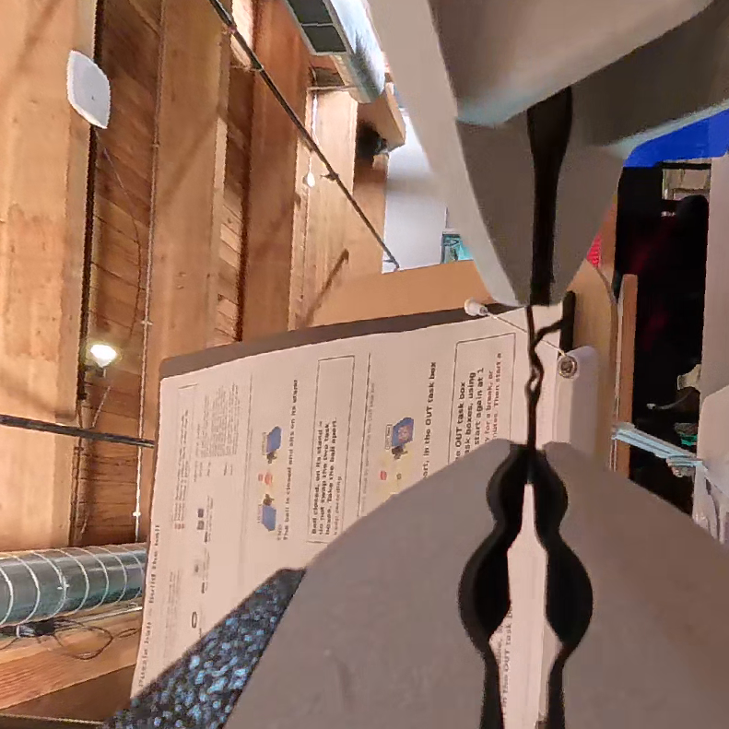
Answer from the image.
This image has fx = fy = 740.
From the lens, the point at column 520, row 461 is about 12.1 cm away.
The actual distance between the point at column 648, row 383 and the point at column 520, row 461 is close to 164.4 cm.
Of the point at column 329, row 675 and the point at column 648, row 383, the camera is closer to the point at column 329, row 675.
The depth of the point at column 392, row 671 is 7.6 cm.
